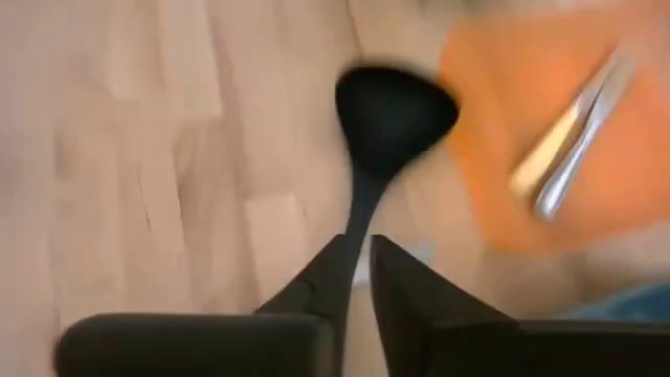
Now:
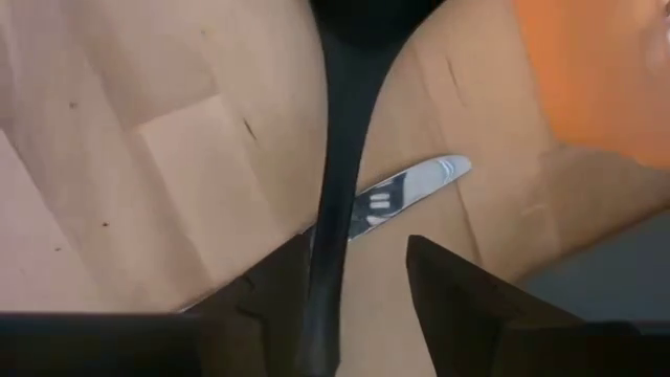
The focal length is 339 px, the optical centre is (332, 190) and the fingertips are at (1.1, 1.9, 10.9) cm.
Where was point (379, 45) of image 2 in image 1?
[382, 174]
